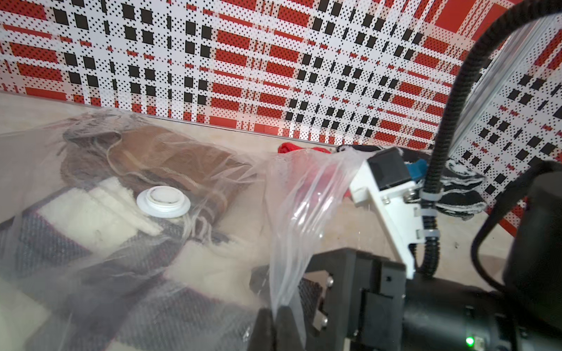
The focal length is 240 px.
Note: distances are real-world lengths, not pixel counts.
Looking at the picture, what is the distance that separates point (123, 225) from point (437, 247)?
0.974 feet

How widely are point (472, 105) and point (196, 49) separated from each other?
2.528 feet

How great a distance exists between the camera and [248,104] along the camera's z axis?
0.60 meters

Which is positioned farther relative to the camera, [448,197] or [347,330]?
[448,197]

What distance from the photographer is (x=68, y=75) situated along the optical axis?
0.47 meters

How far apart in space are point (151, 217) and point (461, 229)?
58.3 centimetres

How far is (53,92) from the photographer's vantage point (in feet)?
1.56

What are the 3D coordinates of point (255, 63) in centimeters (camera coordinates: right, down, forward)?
(-6.0, -23.9, 55.0)

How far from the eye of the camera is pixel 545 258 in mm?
119

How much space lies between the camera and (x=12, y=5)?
15.54 inches

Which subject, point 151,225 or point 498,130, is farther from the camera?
point 498,130

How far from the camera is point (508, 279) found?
0.14 metres

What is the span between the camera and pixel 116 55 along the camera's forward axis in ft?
1.56

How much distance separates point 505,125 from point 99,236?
910 mm

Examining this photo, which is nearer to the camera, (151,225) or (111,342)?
(111,342)

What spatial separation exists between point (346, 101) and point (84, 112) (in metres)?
0.60

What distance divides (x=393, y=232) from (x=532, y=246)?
65 millimetres

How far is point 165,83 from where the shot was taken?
0.53 meters

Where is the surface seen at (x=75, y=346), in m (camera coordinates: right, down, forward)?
(-0.170, 0.133, 0.182)

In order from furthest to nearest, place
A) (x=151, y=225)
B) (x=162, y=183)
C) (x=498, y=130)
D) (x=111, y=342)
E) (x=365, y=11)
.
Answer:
1. (x=498, y=130)
2. (x=365, y=11)
3. (x=162, y=183)
4. (x=151, y=225)
5. (x=111, y=342)

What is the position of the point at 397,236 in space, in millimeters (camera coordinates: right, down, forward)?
(77, 38, 159)

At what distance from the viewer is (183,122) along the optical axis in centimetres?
57.1

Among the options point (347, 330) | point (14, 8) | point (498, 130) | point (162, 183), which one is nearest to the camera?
point (347, 330)
